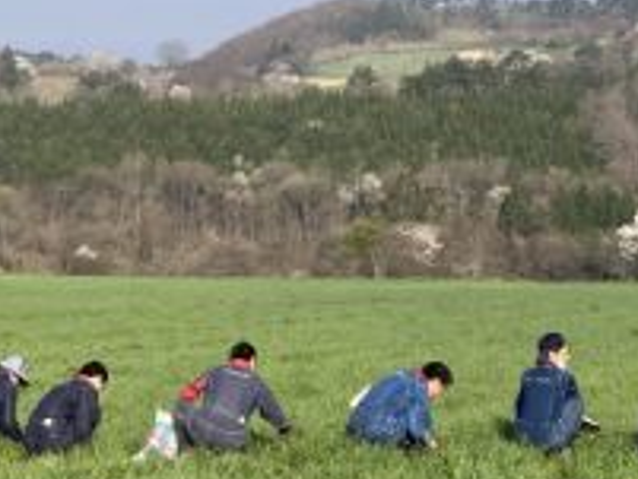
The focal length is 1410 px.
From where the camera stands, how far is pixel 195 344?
38.4 meters

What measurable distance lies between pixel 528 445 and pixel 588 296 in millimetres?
57866

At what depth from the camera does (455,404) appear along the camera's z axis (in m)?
23.4

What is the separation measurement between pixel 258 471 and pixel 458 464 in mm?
2089

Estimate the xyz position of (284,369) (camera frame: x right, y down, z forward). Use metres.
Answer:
(-0.72, 2.83, 30.83)

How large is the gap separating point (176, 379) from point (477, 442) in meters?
12.3

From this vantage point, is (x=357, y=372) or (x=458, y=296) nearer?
(x=357, y=372)

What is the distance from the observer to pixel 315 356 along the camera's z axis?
34.6m

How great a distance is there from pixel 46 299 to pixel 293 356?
29630 mm

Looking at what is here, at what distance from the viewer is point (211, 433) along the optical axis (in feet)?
54.1

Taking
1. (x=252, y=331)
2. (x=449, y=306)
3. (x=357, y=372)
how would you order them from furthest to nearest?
1. (x=449, y=306)
2. (x=252, y=331)
3. (x=357, y=372)

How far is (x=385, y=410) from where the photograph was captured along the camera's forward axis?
1684 cm

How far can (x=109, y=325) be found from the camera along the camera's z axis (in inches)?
1808

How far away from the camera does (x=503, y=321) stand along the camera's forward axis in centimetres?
4983

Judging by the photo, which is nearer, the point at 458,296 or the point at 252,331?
the point at 252,331

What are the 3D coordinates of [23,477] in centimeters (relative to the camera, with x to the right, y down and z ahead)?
(-294, 240, 1460)

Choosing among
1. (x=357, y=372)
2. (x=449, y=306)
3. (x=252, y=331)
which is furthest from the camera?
(x=449, y=306)

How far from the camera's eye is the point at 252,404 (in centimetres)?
1674

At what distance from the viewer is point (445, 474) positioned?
14529mm

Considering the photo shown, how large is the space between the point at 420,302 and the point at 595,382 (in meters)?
35.2

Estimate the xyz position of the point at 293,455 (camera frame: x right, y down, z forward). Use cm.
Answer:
(-27, 246, 1614)

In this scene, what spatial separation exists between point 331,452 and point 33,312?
37.6m
